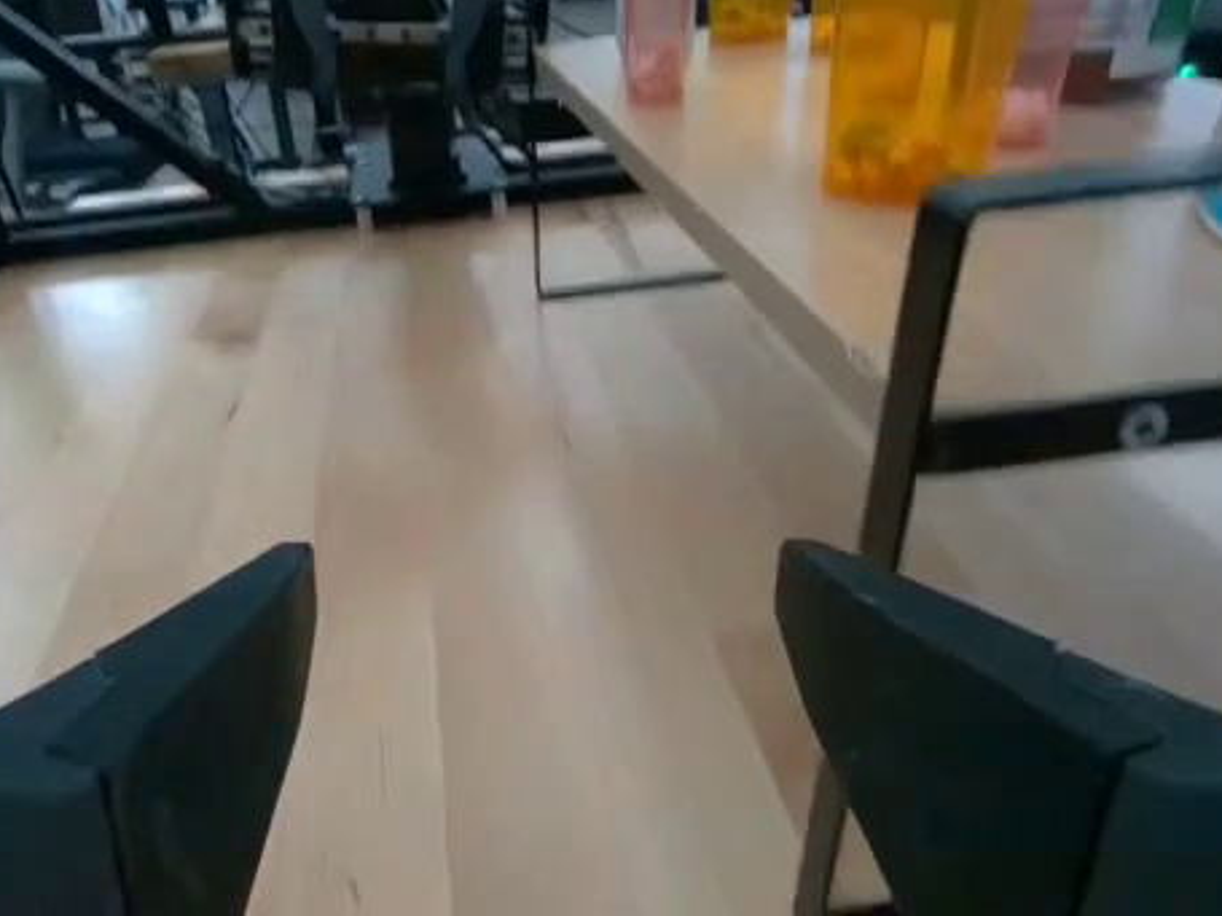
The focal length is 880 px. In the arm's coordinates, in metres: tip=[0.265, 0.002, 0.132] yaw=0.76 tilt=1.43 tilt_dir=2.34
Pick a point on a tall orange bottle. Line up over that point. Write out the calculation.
Tall orange bottle: pixel (935, 1)
Spot straight below the gripper: below the image
Error right in the image: about 0.091 m
Error up in the image: about 0.118 m
Image right, in the arm's axes = (cos(yaw), sin(yaw)) = (cos(0.76), sin(0.76)) = (0.725, 0.689)
Image up, in the arm's axes = (-sin(yaw), cos(yaw)) = (-0.689, 0.725)
Move = error right * image right + error up * image up = 0.091 * (0.725, 0.689) + 0.118 * (-0.689, 0.725) = (-0.015, 0.148) m
Target = tip + move = (0.265, 0.002) + (-0.015, 0.148) = (0.250, 0.150) m
Distance to move = sqrt((-0.015)^2 + 0.148^2) = 0.149 m
Lined up to begin with (within 0.02 m)? 0.149 >= 0.02, so no
